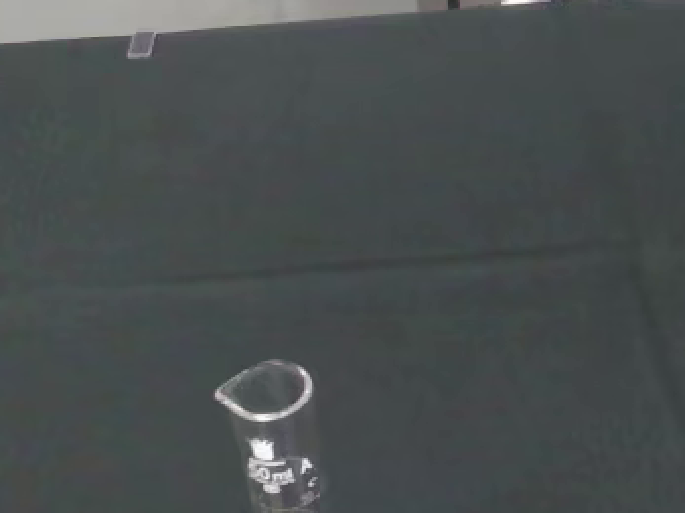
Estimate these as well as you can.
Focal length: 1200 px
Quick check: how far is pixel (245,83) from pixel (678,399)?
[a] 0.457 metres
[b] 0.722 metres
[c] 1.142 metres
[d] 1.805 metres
a

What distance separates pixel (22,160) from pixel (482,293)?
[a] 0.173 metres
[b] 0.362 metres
b

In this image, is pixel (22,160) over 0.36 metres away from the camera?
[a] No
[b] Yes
b

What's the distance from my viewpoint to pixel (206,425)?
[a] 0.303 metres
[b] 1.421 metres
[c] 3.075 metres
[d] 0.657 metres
d

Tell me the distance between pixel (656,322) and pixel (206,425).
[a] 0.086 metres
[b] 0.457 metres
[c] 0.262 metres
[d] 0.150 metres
c

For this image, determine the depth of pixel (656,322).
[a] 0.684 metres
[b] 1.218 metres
a

